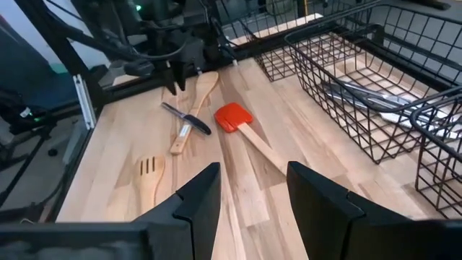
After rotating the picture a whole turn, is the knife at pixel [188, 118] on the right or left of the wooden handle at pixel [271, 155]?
left
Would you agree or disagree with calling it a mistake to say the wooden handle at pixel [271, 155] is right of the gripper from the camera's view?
disagree
